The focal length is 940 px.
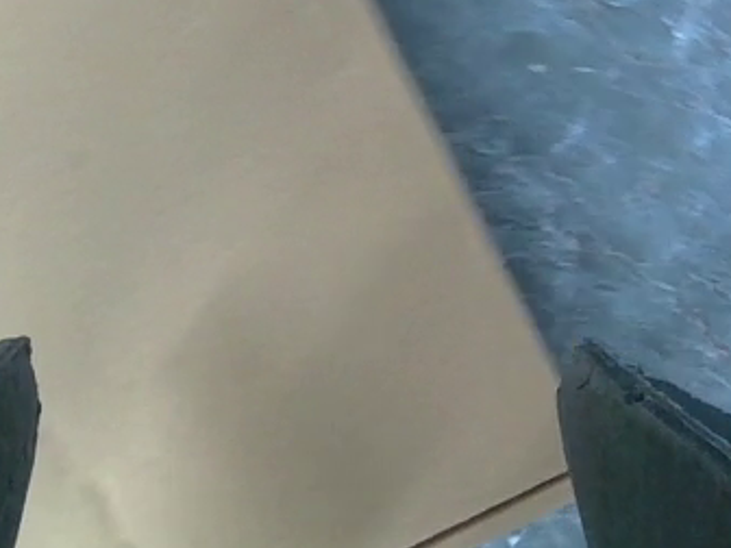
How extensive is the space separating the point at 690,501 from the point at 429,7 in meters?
0.181

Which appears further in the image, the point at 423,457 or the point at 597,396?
the point at 423,457

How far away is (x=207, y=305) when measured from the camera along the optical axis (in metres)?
0.195

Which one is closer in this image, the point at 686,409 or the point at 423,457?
the point at 686,409

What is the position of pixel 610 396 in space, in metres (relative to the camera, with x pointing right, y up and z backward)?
(0.032, -0.016, -0.128)

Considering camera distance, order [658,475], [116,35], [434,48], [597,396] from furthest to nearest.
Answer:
[434,48] > [116,35] > [597,396] > [658,475]

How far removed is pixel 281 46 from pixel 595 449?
105mm

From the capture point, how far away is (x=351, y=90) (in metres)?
0.194

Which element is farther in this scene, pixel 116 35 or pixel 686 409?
pixel 116 35

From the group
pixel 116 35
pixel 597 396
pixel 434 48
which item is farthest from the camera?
pixel 434 48

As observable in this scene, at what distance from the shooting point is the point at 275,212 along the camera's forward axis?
194 millimetres

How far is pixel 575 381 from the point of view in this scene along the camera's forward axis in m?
0.145

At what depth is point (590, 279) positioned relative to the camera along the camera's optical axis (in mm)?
260

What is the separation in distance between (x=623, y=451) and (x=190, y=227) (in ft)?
0.344

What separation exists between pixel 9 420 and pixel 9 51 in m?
0.095

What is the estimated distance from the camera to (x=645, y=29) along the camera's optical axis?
25.6 centimetres

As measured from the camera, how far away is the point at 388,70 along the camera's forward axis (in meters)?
0.194

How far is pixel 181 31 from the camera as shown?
0.633 ft

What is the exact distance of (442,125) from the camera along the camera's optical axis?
0.257m

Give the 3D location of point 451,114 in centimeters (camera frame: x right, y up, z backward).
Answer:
(2.3, 4.4, -25.6)

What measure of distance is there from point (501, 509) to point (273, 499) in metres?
0.047

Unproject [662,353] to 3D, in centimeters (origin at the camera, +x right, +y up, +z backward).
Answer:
(8.0, -2.1, -26.1)

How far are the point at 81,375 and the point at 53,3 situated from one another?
79 mm
